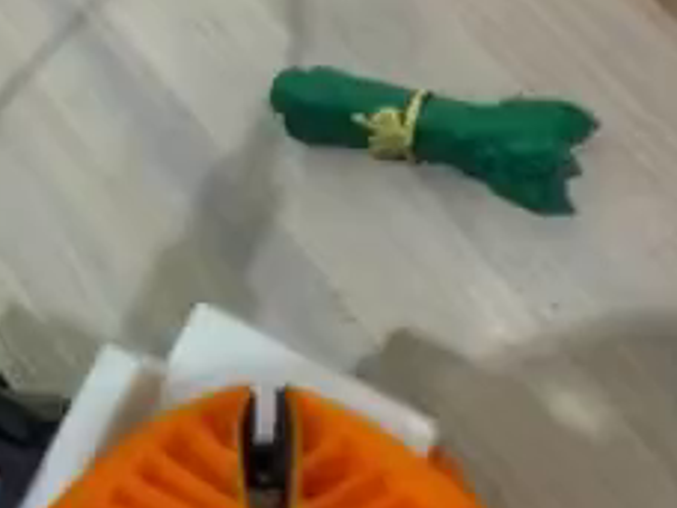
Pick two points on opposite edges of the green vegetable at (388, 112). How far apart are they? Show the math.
Real size ≈ 10.1 cm
Opposite edges: (275, 81), (581, 166)
Size in the image = √((581 − 275)² + (166 − 81)²) = 318 px
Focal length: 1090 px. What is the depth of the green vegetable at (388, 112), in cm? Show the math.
Depth = focal length × real size / size in the image = 1090 × 10.1 / 318 = 34.6 cm
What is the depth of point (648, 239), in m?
0.345
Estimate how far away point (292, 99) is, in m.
0.355
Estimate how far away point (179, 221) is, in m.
0.396
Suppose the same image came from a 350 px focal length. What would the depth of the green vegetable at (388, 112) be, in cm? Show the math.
Depth = focal length × real size / size in the image = 350 × 10.1 / 318 = 11.1 cm
